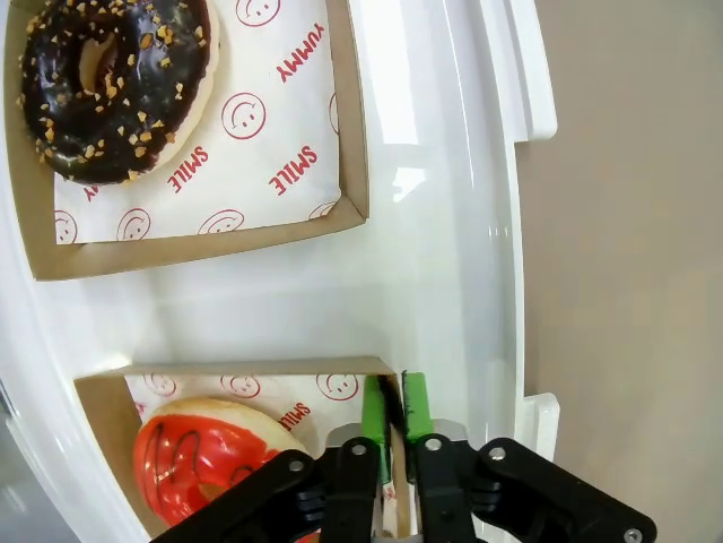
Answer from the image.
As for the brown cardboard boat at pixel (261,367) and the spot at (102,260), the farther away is the brown cardboard boat at pixel (261,367).
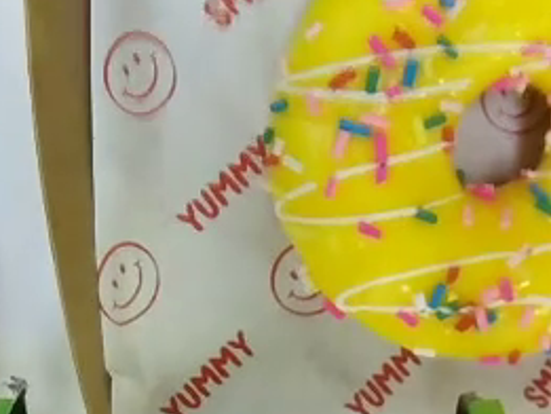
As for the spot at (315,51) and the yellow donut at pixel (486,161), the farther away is the yellow donut at pixel (486,161).
